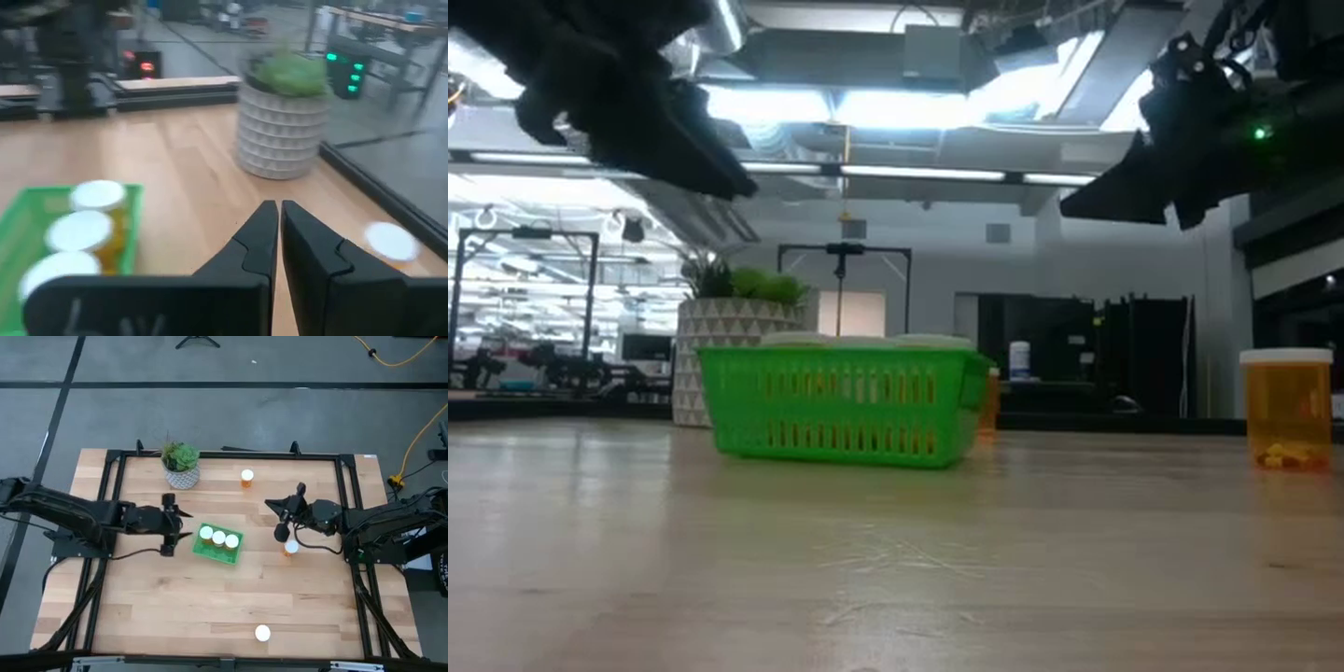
From the lens, the surface at (427, 166) is about 7.6 ft away.
The white cap at (390, 240) lies at roughly 0.9 ft from the camera.
Checking the surface at (0, 187) against the surface at (374, 164), the farther from the camera turns out to be the surface at (374, 164).
Measured point to point, the surface at (361, 81) and the white cap at (390, 240) are 11.2 ft apart.
Comparing the plant at (282, 118) and the surface at (352, 25), the more distant object is the surface at (352, 25).
Comparing the surface at (157, 198) with the surface at (402, 138), the nearer to the camera is the surface at (157, 198).
Relative to the camera, the surface at (361, 81) sits at a depth of 10.5 ft.
